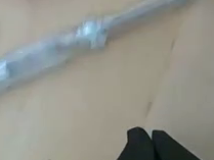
How far from point (34,14) is point (67,69)? I need it in meters. Number only.
0.031
the depth at point (67,69)? I need it in meters. Number only.
0.140
How far off is point (48,132) from whoever took this picture? I need it in meters. Number only.
0.136
Between point (172,88) and point (34,14), what's closest to the camera?
point (172,88)
distance from point (48,132) to point (172,88)? I need it in meters. Number only.
0.053
Work out how far point (52,150) is from point (101,48). I need it in meters. Number only.
0.046
Give the depth of point (101,48) relative to the camera. I need it in meters. Number only.
0.138
